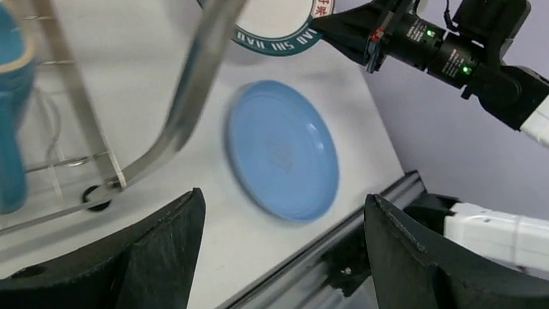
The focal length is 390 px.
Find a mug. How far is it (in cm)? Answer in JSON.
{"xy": [7, 42], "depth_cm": 18.9}
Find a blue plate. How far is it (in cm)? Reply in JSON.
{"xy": [281, 150], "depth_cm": 54.1}
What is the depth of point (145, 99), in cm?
41.5
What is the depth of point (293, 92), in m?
0.570
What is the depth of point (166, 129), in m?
0.244
